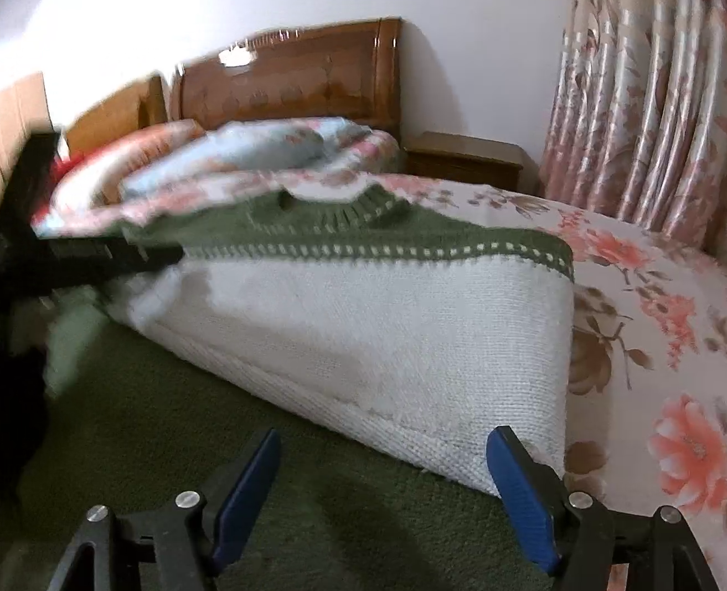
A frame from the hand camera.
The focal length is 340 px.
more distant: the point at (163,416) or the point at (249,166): the point at (249,166)
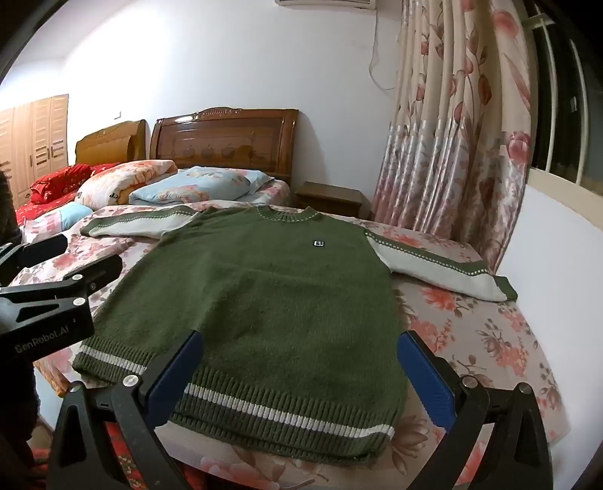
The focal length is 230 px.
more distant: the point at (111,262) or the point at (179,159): the point at (179,159)
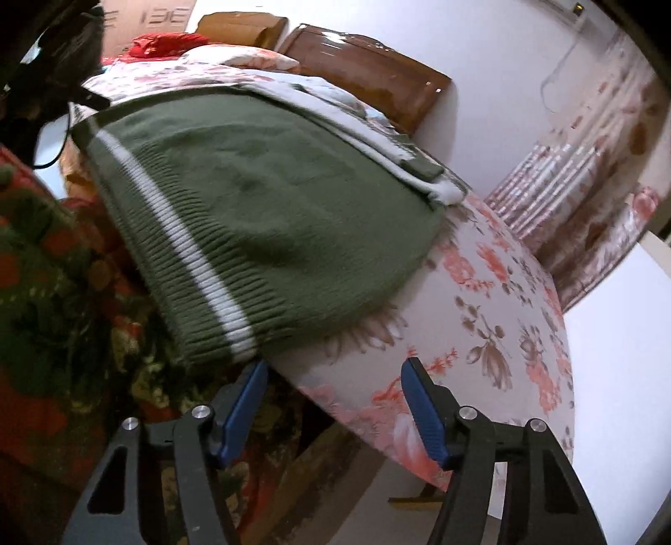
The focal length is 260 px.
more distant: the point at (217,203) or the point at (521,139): the point at (521,139)
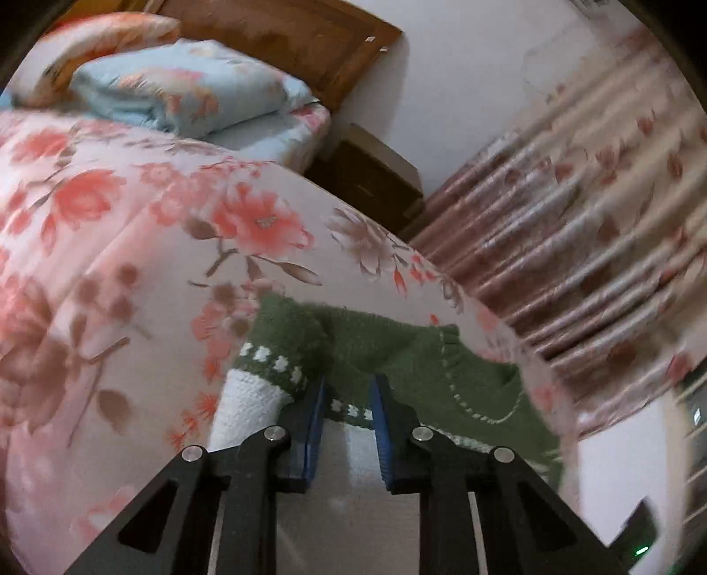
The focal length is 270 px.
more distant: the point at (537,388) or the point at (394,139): the point at (394,139)
